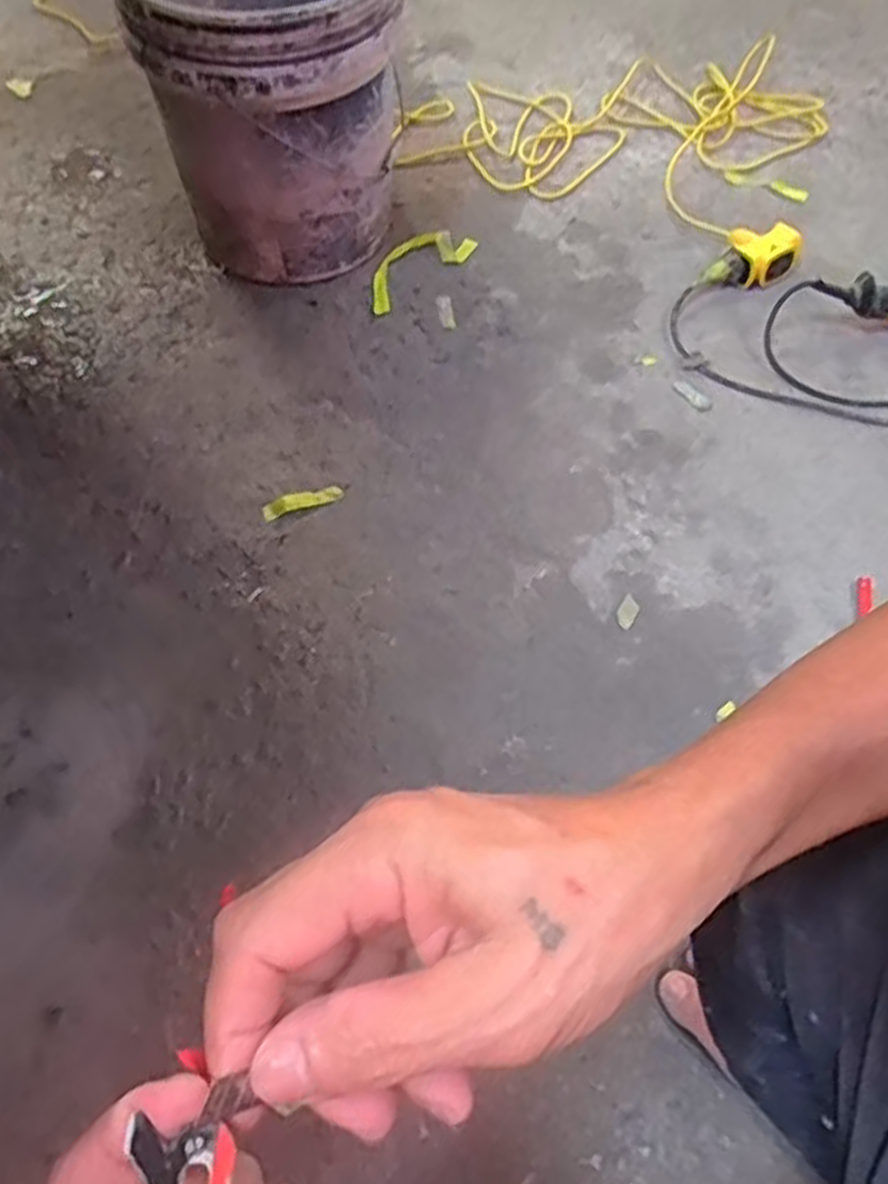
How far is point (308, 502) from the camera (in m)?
0.879
